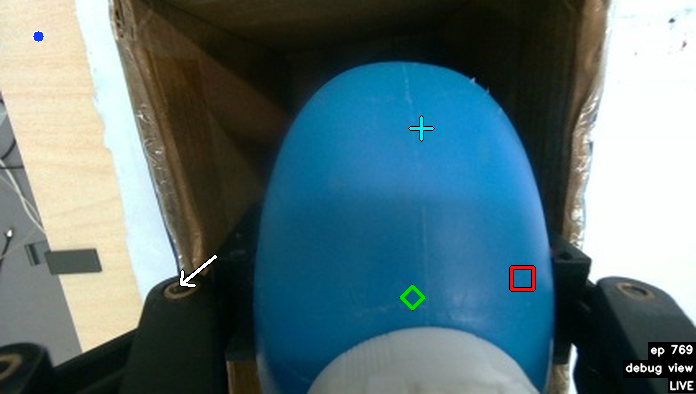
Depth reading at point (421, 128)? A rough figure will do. 71 mm
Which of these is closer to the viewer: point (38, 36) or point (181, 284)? point (181, 284)
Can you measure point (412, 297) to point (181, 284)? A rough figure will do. 46 mm
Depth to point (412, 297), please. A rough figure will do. 62 mm
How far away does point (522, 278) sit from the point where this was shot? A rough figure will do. 67 mm
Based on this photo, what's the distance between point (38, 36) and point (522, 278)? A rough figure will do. 345 mm
